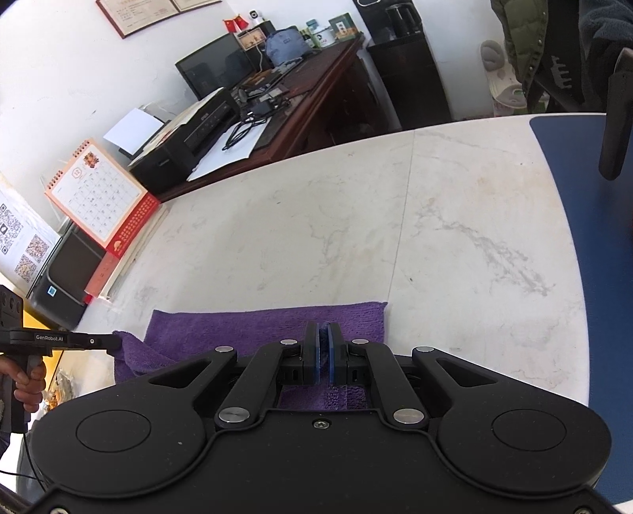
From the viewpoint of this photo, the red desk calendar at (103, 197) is 51.4 cm away.
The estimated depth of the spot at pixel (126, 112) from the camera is 91.4 cm.
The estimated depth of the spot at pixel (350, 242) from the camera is 28.8 cm.
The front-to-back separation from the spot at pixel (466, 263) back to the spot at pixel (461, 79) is 111.9 cm.
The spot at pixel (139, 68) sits 93.4 cm from the camera.
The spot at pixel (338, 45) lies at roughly 117.6 cm from the camera.
